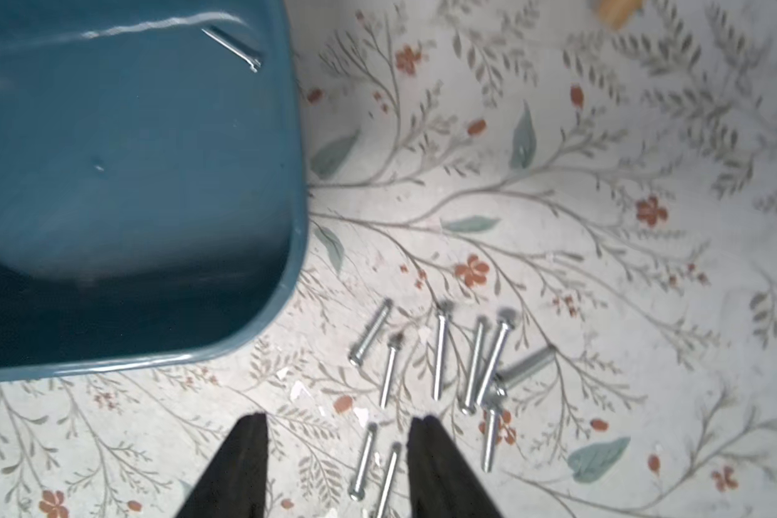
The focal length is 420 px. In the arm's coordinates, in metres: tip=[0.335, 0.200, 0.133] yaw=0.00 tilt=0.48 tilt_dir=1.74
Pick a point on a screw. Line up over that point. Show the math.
Screw: at (357, 352)
Where the gripper would land: (368, 303)
Gap right in the picture ≈ -0.006 m
Gap up in the picture ≈ -0.024 m
Picture right, in the arm's axes = (cos(yaw), sin(yaw)) = (cos(0.00), sin(0.00)) = (1.000, 0.000)
Picture up, in the arm's axes = (-sin(yaw), cos(yaw)) = (0.000, 1.000)
Move = gap right · picture right + gap up · picture up = -0.006 · (1.000, 0.000) + (-0.024) · (0.000, 1.000) = (-0.006, -0.024) m
Target = tip + move = (0.335, 0.200) + (-0.006, -0.024) = (0.329, 0.176) m
Distance to move = √((-0.006)² + (-0.024)²) = 0.025 m
Already lined up (within 0.02 m)? 0.025 ≥ 0.02, so no
